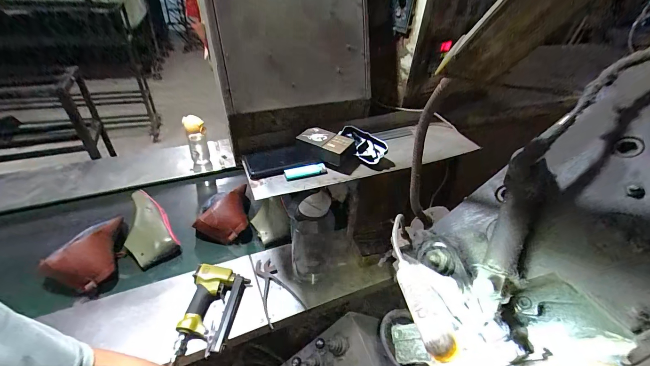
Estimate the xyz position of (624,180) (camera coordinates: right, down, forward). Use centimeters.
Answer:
(29.9, -0.2, 29.2)

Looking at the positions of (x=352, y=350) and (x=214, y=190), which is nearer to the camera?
(x=352, y=350)

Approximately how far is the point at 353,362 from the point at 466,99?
661 mm

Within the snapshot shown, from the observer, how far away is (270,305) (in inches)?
30.21

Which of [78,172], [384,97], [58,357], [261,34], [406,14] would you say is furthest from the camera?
[78,172]

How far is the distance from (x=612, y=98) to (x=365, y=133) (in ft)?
1.261

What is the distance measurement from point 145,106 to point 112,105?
221 millimetres

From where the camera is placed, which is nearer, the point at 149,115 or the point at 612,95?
the point at 612,95

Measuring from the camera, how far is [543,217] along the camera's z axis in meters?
0.317

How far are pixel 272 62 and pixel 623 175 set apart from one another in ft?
1.841

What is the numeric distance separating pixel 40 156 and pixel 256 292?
97.8cm

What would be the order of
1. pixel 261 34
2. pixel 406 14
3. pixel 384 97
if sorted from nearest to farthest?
pixel 261 34
pixel 406 14
pixel 384 97

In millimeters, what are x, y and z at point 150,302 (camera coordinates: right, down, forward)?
(-445, 306, 747)

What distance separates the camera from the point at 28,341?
22.8 cm

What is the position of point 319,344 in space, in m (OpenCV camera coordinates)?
(-0.014, 0.394, 0.712)

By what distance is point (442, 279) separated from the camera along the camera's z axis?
0.302 meters

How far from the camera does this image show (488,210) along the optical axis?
14.34 inches

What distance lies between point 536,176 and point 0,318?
503 mm

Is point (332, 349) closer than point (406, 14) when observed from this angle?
No

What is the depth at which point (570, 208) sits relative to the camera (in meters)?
0.309

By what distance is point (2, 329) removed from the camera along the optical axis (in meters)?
0.219

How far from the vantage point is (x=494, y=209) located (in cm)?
36.2

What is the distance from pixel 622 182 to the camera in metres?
0.293
